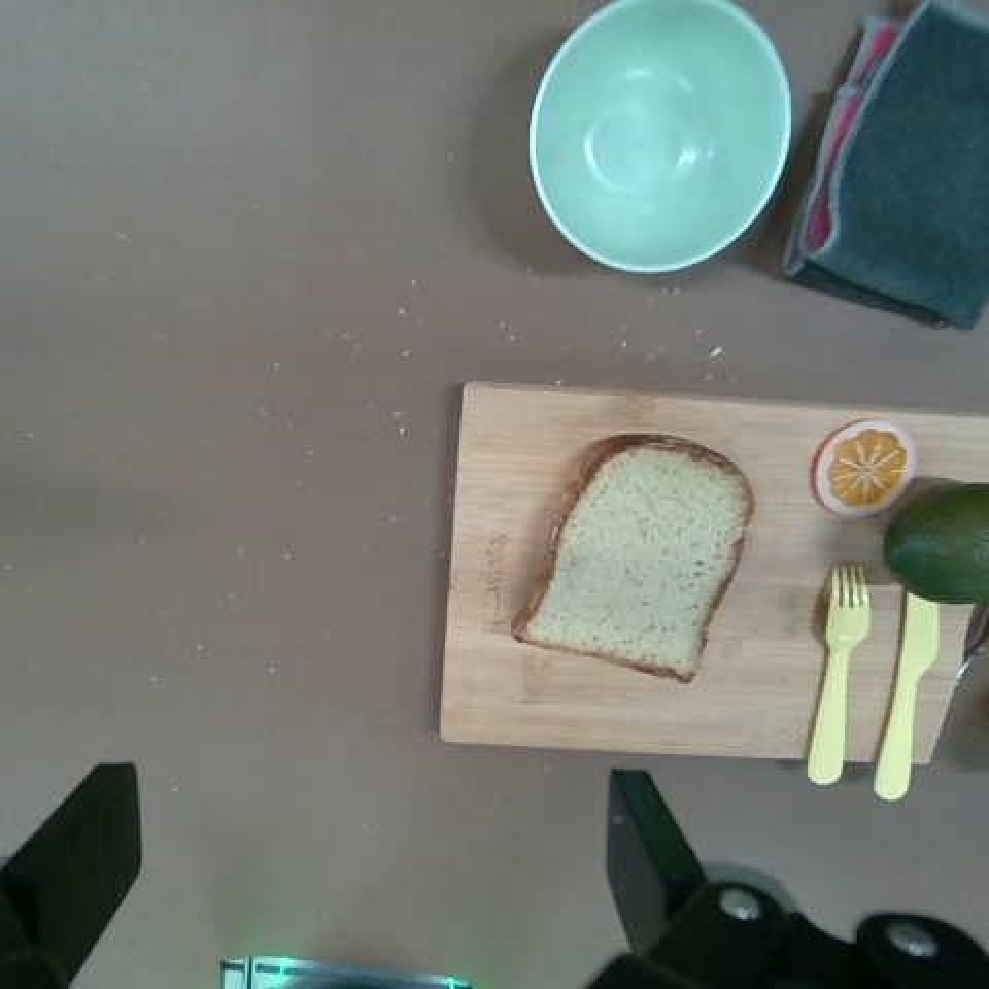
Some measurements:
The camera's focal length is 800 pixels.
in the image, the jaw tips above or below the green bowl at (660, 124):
Below.
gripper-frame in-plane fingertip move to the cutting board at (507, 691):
Right: 0.062 meters, down: 0.105 meters.
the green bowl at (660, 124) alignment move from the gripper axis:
Right: 0.127 meters, up: 0.218 meters.
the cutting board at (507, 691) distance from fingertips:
0.360 meters.
